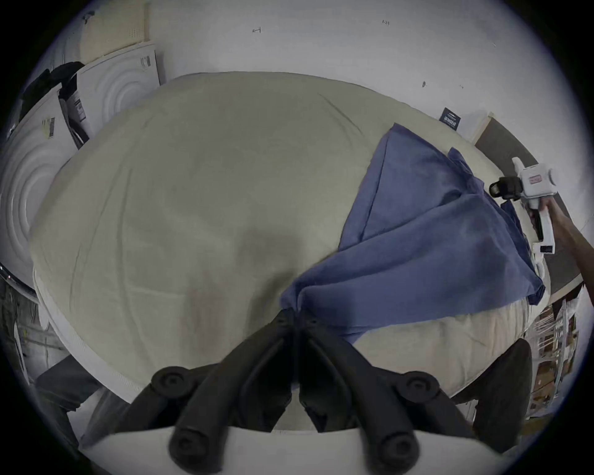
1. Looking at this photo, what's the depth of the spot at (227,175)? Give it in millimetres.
171 millimetres
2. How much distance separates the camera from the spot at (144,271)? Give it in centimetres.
11.2 centimetres
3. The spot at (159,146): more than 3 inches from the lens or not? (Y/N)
Y
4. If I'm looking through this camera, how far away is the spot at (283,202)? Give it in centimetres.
16.3 centimetres
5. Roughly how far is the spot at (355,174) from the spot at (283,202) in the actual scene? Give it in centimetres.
9.8 centimetres
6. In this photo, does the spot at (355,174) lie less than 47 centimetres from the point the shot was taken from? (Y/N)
Y
